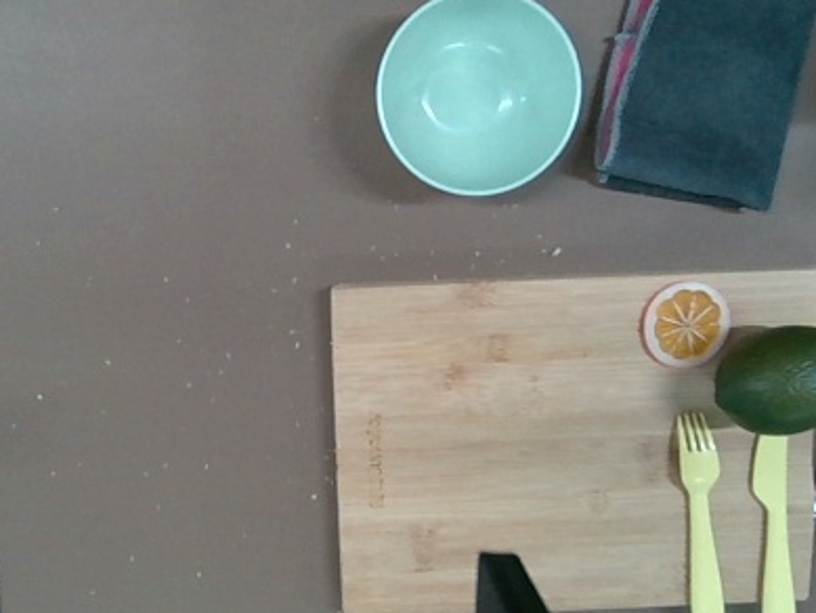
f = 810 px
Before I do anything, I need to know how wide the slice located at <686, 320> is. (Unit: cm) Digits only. 5.6
